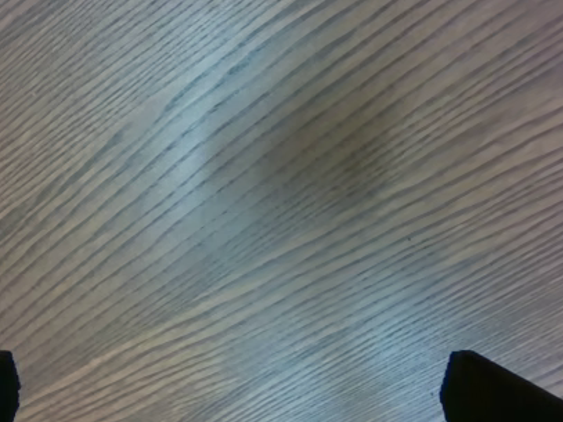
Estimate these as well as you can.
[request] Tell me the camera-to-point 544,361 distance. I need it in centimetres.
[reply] approx. 32.1 cm
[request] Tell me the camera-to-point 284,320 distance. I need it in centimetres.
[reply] approx. 30.7 cm
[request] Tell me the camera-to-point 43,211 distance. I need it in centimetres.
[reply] approx. 28.2 cm
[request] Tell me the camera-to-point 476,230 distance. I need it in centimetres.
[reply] approx. 29.5 cm
